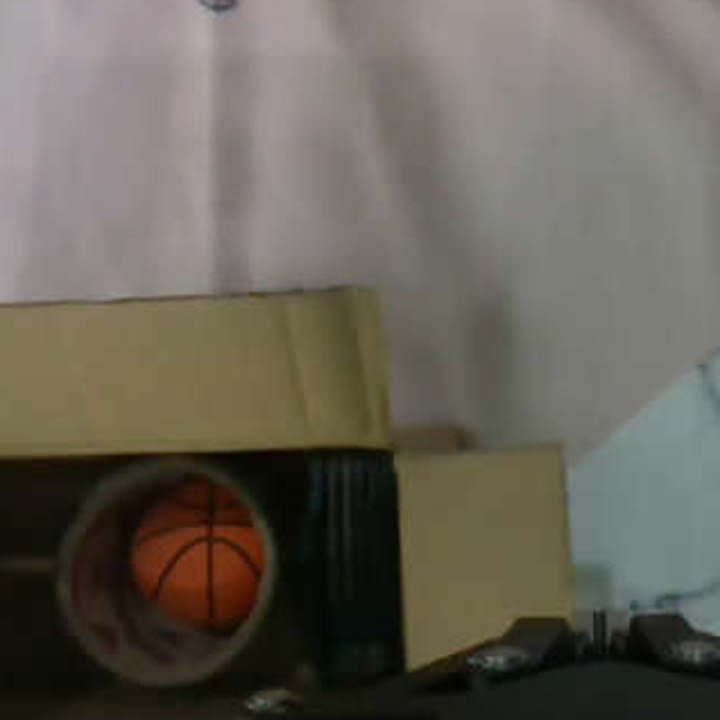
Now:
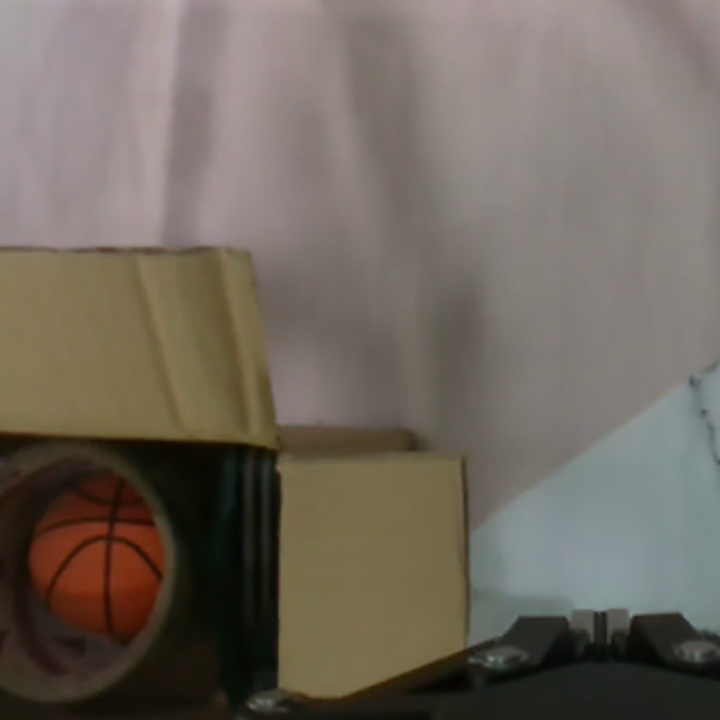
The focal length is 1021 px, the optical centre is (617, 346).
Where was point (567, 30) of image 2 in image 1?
[568, 61]
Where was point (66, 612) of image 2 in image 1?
[171, 607]
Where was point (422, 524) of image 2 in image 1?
[527, 502]
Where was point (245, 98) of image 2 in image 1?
[280, 137]
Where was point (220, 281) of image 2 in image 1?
[352, 314]
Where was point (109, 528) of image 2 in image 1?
[208, 531]
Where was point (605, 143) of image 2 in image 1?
[609, 160]
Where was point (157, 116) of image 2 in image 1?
[199, 158]
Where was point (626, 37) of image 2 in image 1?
[621, 65]
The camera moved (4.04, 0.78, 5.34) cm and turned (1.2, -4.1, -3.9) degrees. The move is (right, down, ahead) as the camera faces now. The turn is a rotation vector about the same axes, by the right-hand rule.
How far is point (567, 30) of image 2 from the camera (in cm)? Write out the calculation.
Match in image 1: (568, 61)
Lens distortion: small
Without the rotation = (568, 61) rotated by (-1.2, 4.1, 3.9) degrees = (660, 84)
Parallax in x = 660 - 567 = 93 px
Pixels from centre = 660 - 617 = 43 px
Depth = (focal length × move right - pixels from centre × move ahead) / parallax = (1021 × 4.04 - 43 × 5.34) / 93 = (4124.84 - 229.62) / 93 = 3895.22 / 93 = 41.9 cm
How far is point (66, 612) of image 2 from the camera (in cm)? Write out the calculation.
Match in image 1: (171, 607)
Lens distortion: small
Without the rotation = (171, 607) rotated by (-1.2, 4.1, 3.9) degrees = (237, 594)
Parallax in x = 237 - 66 = 171 px
Pixels from centre = 237 - 617 = -380 px
Depth = (focal length × move right - pixels from centre × move ahead) / parallax = (1021 × 4.04 - (-380) × 5.34) / 171 = (4124.84 - (-2029.2)) / 171 = 6154.04 / 171 = 36.0 cm
